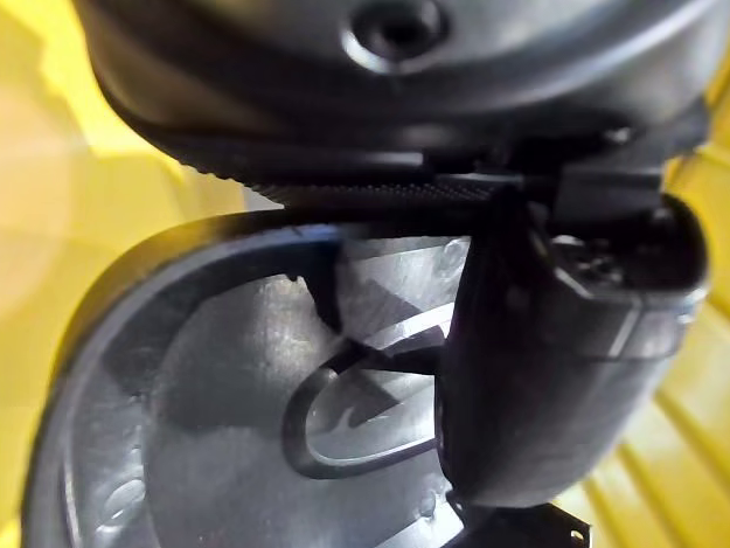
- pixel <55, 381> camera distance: 6.2cm.
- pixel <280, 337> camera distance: 9.1cm.
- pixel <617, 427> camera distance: 5.8cm.
